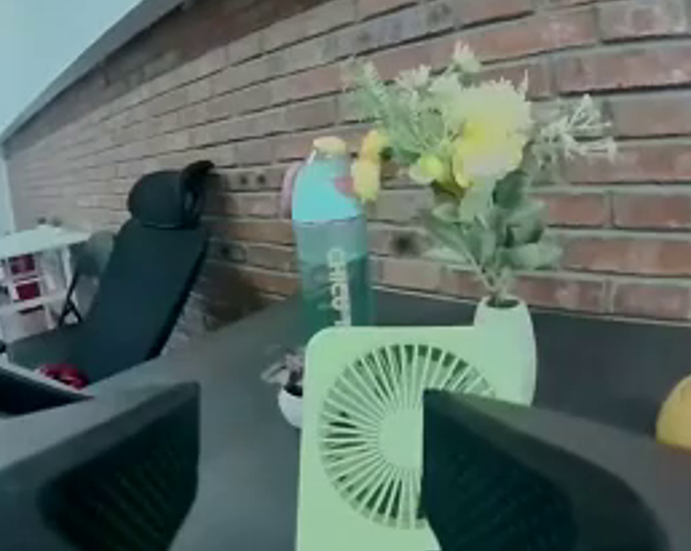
How much distance separates the camera from the spot at 432,68? No need to be exact.
about 22 inches

Range to the spot at 111,81? No need to be exact.
about 47 inches

which one closer to camera, the spot at 89,167 or the spot at 496,89?
the spot at 496,89

Depth reading at the spot at 196,234? No need to be exact.
about 31 inches

Is the spot at 341,370 nearer than 6 inches to the camera or not? (yes/no)
no

What is the direct line distance between the spot at 595,448 and the spot at 341,370? No need to be exact.
about 8 inches

does the camera sit more than 6 inches from the spot at 595,448
(yes/no)
no

